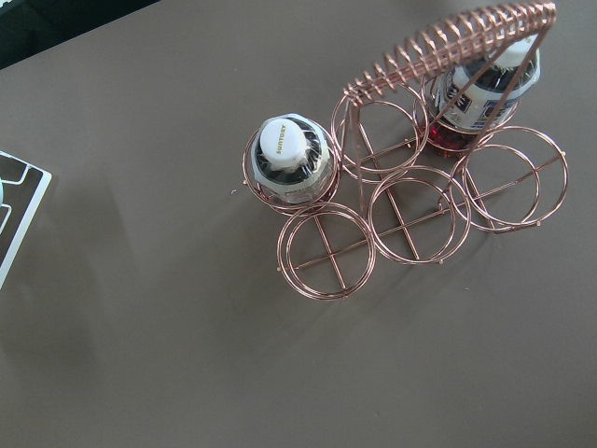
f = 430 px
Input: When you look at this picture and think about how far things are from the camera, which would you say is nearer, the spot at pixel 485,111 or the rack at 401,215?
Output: the spot at pixel 485,111
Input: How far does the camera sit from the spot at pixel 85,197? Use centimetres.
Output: about 53.6 centimetres
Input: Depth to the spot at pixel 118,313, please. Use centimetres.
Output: about 51.5 centimetres
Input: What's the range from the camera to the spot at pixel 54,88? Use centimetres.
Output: about 55.6 centimetres
